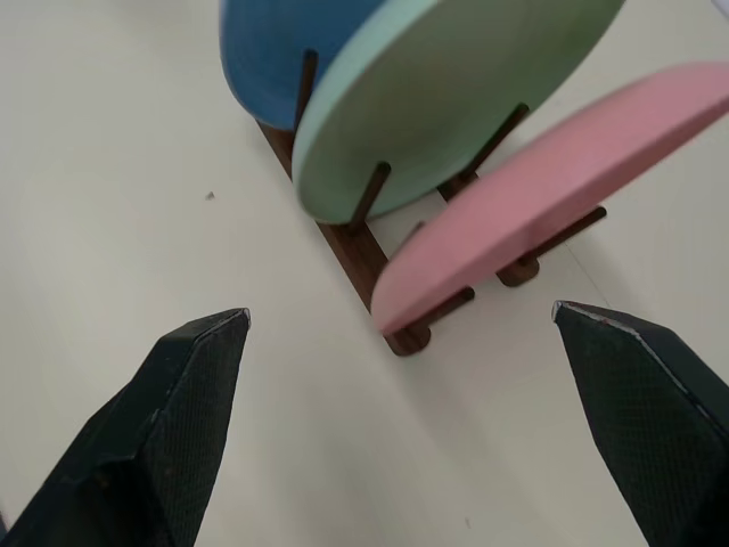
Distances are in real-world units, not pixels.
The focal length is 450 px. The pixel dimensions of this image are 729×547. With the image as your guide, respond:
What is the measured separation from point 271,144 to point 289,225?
5.6cm

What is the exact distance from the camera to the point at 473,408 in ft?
0.938

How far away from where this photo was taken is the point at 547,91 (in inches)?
10.55

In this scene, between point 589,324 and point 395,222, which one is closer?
point 589,324

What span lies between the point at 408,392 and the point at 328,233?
0.113 metres

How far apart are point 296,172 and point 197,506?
146 mm

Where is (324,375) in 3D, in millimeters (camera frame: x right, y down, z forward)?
(-22, 62, 277)

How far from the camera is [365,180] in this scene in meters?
0.256

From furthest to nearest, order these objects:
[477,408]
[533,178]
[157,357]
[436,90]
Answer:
1. [477,408]
2. [436,90]
3. [533,178]
4. [157,357]

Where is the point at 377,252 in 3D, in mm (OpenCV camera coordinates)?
(11, -14, 289)

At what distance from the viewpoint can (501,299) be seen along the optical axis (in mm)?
312

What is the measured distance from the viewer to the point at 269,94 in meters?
0.260

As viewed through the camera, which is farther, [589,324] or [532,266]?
[532,266]

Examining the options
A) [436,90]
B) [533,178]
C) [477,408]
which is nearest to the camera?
[533,178]

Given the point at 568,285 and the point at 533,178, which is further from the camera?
the point at 568,285

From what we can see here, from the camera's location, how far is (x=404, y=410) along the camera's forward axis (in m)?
0.280

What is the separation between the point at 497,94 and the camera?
9.83 inches

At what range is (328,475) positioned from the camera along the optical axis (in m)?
0.259

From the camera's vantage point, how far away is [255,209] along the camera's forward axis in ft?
0.988

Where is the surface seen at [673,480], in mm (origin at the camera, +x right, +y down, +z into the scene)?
(45, 30, 65)

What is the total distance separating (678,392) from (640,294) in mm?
317

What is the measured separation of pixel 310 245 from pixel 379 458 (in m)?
0.141

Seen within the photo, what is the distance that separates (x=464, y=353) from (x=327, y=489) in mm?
118
